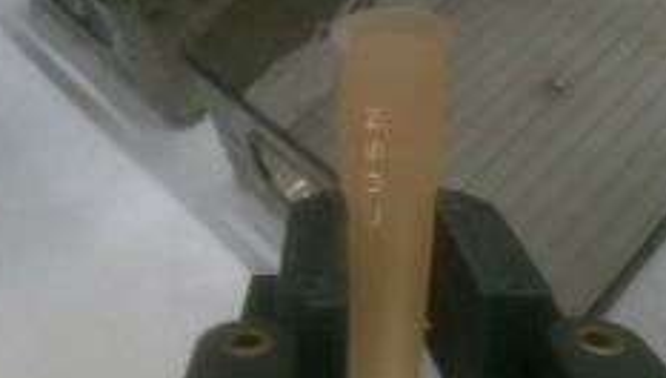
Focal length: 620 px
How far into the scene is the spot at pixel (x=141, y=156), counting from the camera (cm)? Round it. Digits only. 28
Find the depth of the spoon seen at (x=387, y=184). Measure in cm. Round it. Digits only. 8
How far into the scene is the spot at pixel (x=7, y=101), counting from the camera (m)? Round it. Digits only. 0.31
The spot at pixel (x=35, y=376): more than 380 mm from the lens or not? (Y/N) N
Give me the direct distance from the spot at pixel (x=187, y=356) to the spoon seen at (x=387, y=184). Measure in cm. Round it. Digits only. 17
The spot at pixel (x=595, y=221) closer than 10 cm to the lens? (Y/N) N
